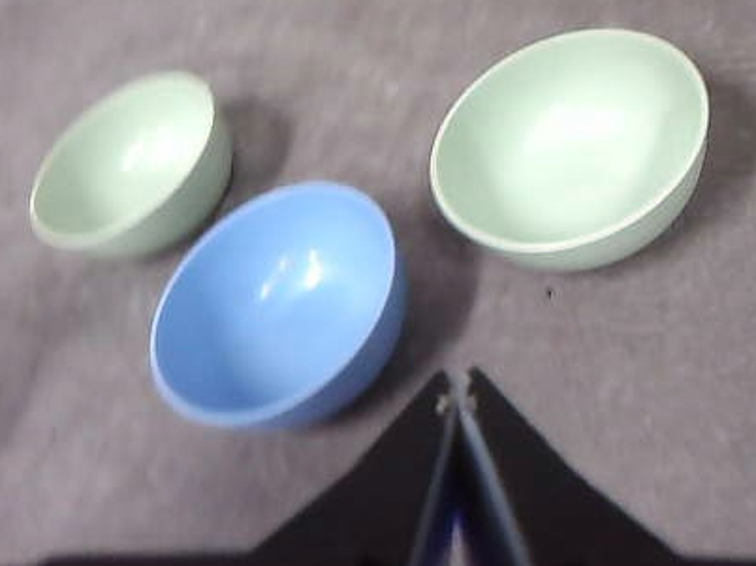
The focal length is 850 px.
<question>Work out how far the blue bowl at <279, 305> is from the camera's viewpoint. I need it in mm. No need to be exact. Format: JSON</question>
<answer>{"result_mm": 472}</answer>
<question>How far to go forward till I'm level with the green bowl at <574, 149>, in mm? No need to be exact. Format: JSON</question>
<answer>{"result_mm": 326}</answer>
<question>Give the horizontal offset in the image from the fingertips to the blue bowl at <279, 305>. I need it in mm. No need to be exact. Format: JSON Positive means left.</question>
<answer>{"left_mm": 99}</answer>
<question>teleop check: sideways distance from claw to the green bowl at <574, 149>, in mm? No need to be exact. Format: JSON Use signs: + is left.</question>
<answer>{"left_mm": -63}</answer>
